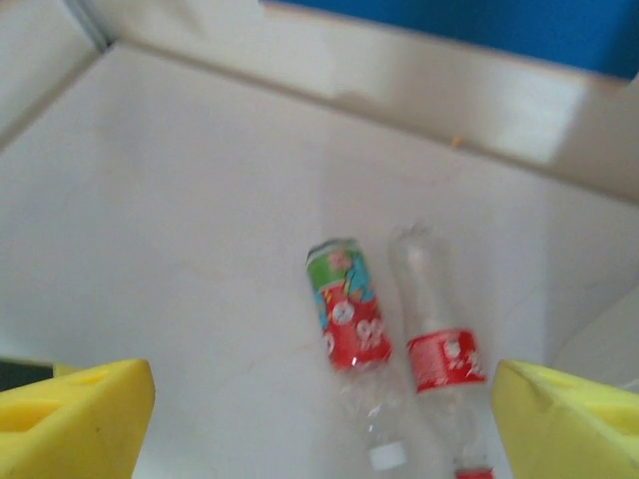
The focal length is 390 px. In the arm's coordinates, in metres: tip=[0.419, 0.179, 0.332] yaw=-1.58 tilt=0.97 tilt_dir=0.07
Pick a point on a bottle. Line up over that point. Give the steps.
Bottle: pixel (449, 376)
Going straight down, the gripper lands at: (359, 434)
Offset right in the picture ≈ 0.078 m
Offset up in the picture ≈ 0.041 m
Picture right, in the arm's axes = (cos(yaw), sin(yaw)) = (cos(-1.58), sin(-1.58)) = (-0.009, -1.000)
Picture up, in the arm's axes = (-sin(yaw), cos(yaw)) = (1.000, -0.009)
Move = offset right × picture right + offset up × picture up = 0.078 × (-0.009, -1.000) + 0.041 × (1.000, -0.009) = (0.040, -0.078) m
New position = tip + move = (0.419, 0.179) + (0.040, -0.078) = (0.459, 0.101) m
Distance to move = √(0.040² + (-0.078)²) = 0.088 m
Lined up already (within 0.02 m)? 0.088 ≥ 0.02, so no
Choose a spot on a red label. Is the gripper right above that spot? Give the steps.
Red label: pixel (444, 356)
Going straight down, the gripper lands at: (359, 434)
Offset right in the picture ≈ 0.075 m
Offset up in the picture ≈ 0.058 m
Picture right, in the arm's axes = (cos(yaw), sin(yaw)) = (cos(-1.58), sin(-1.58)) = (-0.009, -1.000)
Picture up, in the arm's axes = (-sin(yaw), cos(yaw)) = (1.000, -0.009)
Move = offset right × picture right + offset up × picture up = 0.075 × (-0.009, -1.000) + 0.058 × (1.000, -0.009) = (0.057, -0.076) m
New position = tip + move = (0.419, 0.179) + (0.057, -0.076) = (0.476, 0.103) m
Distance to move = √(0.057² + (-0.076)²) = 0.095 m
Lined up (within 0.02 m)? 0.095 ≥ 0.02, so no
